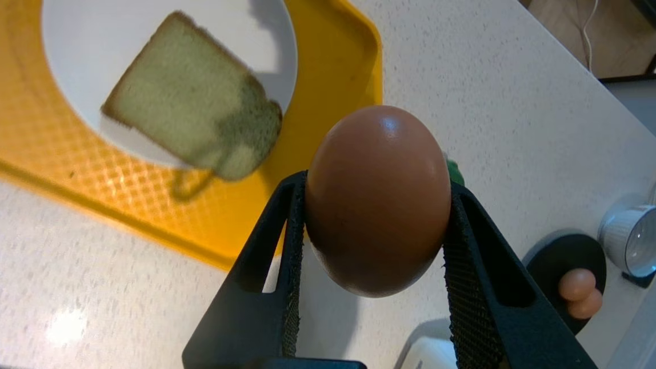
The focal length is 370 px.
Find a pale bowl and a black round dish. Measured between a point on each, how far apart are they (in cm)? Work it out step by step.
Pale bowl: at (640, 240), depth ≈ 60.1 cm
Black round dish: at (564, 262), depth ≈ 59.0 cm
Offset in the image plane ≈ 14.0 cm
Depth offset = 60.1 - 59.0 = 1.1 cm
Distance = sqrt(offset in the image plane^2 + depth offset^2) = sqrt(14.0^2 + 1.1^2) = 14.0 cm
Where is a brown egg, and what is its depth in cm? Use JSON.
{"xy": [378, 200], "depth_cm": 9.7}
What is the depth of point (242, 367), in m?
0.067
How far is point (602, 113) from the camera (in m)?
0.546
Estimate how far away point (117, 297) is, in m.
0.358
